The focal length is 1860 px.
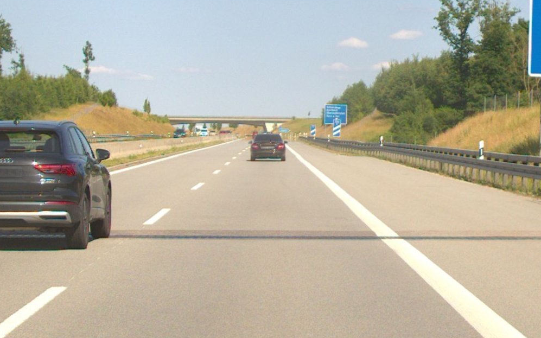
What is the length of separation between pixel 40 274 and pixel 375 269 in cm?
361

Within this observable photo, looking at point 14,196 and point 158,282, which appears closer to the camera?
point 158,282

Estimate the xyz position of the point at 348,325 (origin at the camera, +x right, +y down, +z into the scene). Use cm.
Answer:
(60, 121, 1437)

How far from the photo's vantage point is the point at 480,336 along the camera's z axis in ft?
44.9

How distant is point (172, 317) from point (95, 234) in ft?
28.1

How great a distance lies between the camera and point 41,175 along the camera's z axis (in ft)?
66.7

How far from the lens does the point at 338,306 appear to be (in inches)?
623

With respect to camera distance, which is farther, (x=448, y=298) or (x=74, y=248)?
(x=74, y=248)

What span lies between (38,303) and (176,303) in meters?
1.18

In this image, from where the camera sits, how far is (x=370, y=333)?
13.9m

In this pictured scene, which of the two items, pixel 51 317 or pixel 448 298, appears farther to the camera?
pixel 448 298

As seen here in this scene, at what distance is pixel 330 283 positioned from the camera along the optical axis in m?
18.3

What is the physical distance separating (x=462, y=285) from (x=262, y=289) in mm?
2035

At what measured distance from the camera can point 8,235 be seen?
20.3 metres

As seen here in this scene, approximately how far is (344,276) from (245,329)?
5242 millimetres

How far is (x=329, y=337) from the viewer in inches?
535

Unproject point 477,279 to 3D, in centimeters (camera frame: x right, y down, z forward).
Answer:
(209, 111, 1877)

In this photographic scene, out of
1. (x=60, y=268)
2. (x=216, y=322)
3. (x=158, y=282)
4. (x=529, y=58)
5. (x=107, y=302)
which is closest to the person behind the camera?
(x=216, y=322)

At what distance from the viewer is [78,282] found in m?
18.2

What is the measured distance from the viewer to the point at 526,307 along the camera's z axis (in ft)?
52.2

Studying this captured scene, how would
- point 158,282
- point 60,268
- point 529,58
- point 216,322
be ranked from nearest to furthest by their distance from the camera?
point 216,322 → point 158,282 → point 60,268 → point 529,58

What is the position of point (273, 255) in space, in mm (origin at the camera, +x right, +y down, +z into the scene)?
(37, 1020, 22023)

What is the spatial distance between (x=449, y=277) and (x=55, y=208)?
4.36 m
